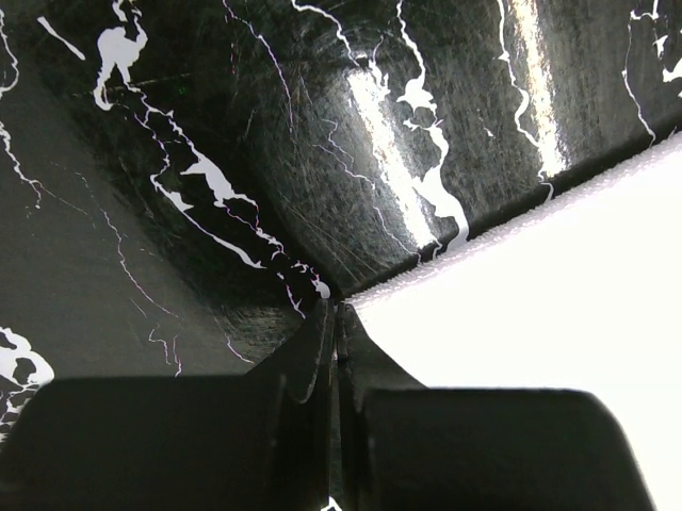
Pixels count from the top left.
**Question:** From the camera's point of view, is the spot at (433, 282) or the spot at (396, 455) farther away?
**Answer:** spot at (433, 282)

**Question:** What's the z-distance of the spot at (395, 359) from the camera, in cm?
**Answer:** 17.2

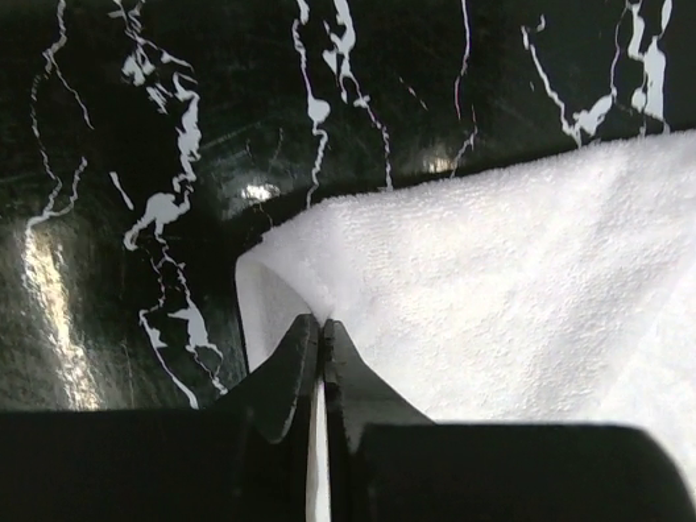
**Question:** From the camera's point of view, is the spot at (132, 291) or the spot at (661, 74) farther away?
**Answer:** spot at (661, 74)

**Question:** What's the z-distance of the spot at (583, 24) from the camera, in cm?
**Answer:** 18.9

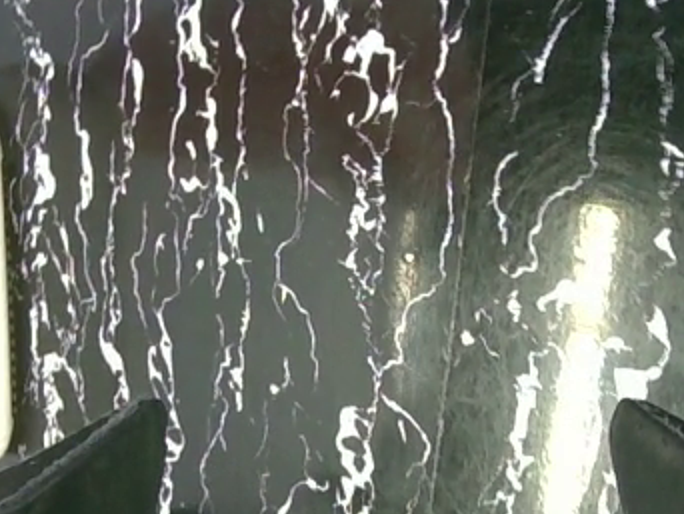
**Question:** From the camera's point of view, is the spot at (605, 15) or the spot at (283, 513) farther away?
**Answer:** spot at (283, 513)

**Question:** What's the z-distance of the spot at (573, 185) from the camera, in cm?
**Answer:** 32.4

